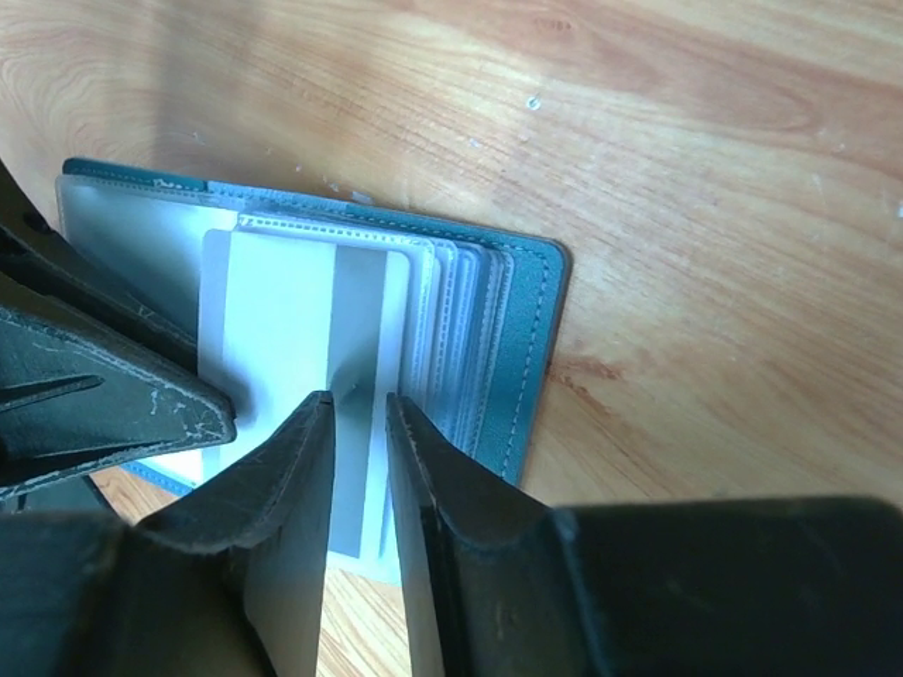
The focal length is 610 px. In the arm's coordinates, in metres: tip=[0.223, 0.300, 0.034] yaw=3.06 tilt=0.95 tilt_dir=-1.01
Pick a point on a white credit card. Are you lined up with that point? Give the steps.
White credit card: at (302, 296)
Going straight down, the gripper lands at: (360, 403)
Error right in the image ≈ -0.012 m
Error up in the image ≈ 0.026 m
Image right, in the arm's axes = (cos(yaw), sin(yaw)) = (cos(3.06), sin(3.06)) = (-0.997, 0.082)
Image up, in the arm's axes = (-sin(yaw), cos(yaw)) = (-0.082, -0.997)
Move = error right × image right + error up × image up = -0.012 × (-0.997, 0.082) + 0.026 × (-0.082, -0.997) = (0.010, -0.027) m
Target = tip + move = (0.223, 0.300) + (0.010, -0.027) = (0.233, 0.273) m
Length of the move = √(0.010² + (-0.027)²) = 0.029 m
Lined up (within 0.02 m)? 0.029 ≥ 0.02, so no
